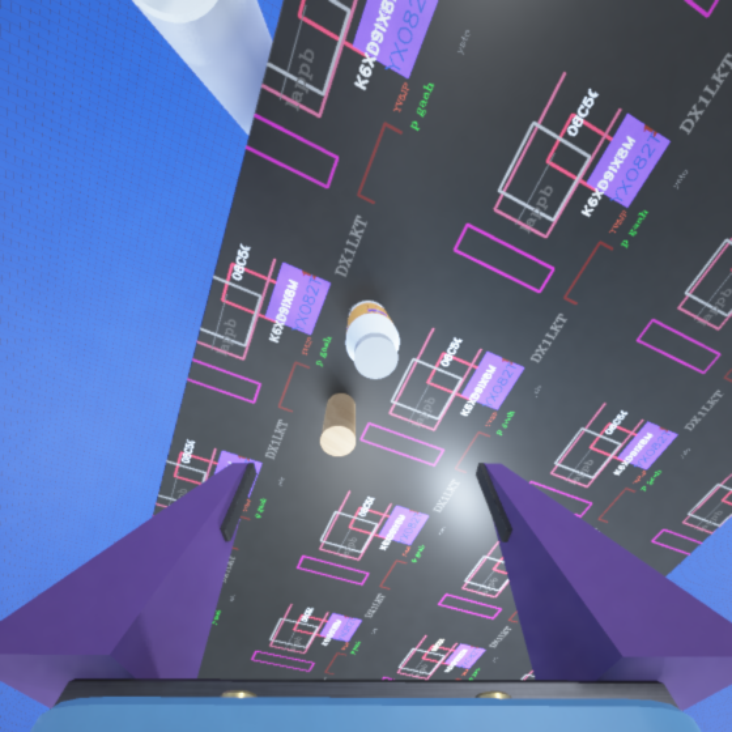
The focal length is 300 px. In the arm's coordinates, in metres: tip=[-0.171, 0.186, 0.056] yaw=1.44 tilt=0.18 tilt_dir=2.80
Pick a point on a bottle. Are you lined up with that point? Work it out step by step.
Bottle: pixel (374, 345)
Spot straight below the gripper: (360, 361)
Offset right in the picture ≈ 0.009 m
Offset up in the picture ≈ 0.012 m
Picture right, in the arm's axes = (cos(yaw), sin(yaw)) = (cos(1.44), sin(1.44)) = (0.130, 0.991)
Picture up, in the arm's axes = (-sin(yaw), cos(yaw)) = (-0.991, 0.130)
Move = offset right × picture right + offset up × picture up = 0.009 × (0.130, 0.991) + 0.012 × (-0.991, 0.130) = (-0.011, 0.010) m
Goal = tip + move = (-0.171, 0.186) + (-0.011, 0.010) = (-0.182, 0.196) m
Distance to move = √((-0.011)² + 0.010²) = 0.015 m
Lined up (within 0.02 m)? 0.015 < 0.02, so yes
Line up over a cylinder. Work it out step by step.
Cylinder: pixel (339, 425)
Spot straight below the gripper: (360, 361)
Offset right in the picture ≈ -0.019 m
Offset up in the picture ≈ -0.084 m
Picture right, in the arm's axes = (cos(yaw), sin(yaw)) = (cos(1.44), sin(1.44)) = (0.130, 0.991)
Picture up, in the arm's axes = (-sin(yaw), cos(yaw)) = (-0.991, 0.130)
Move = offset right × picture right + offset up × picture up = -0.019 × (0.130, 0.991) + (-0.084) × (-0.991, 0.130) = (0.081, -0.030) m
Goal = tip + move = (-0.171, 0.186) + (0.081, -0.030) = (-0.090, 0.156) m
Distance to move = √(0.081² + (-0.030)²) = 0.086 m
Lined up already (within 0.02 m)? 0.086 ≥ 0.02, so no
